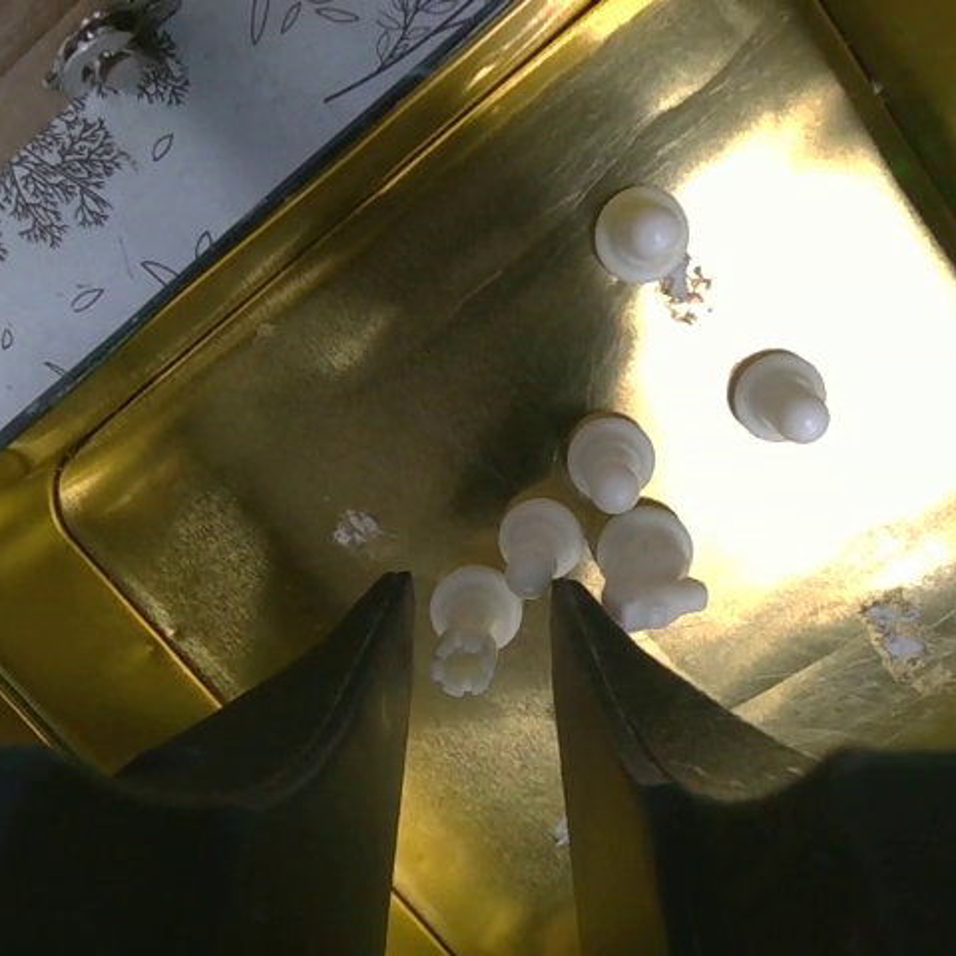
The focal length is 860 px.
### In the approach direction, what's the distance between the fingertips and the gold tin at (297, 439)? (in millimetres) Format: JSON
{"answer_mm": 32}

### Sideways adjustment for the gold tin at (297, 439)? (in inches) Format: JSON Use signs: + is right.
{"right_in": -1.4}

